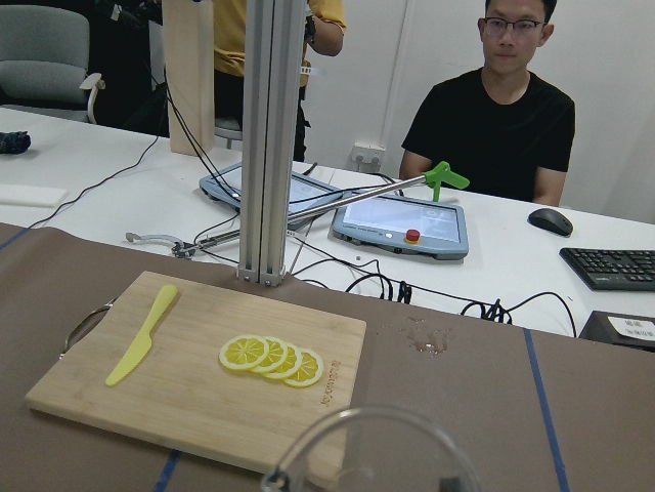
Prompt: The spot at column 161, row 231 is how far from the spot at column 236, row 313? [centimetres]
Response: 44.3 cm

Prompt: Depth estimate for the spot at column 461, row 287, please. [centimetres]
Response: 94.1 cm

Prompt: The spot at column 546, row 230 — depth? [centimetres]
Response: 118.9 cm

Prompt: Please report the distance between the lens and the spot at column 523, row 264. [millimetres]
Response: 1037 mm

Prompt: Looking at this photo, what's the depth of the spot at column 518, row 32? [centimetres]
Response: 125.6 cm

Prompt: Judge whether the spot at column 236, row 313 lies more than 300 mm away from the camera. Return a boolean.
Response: true

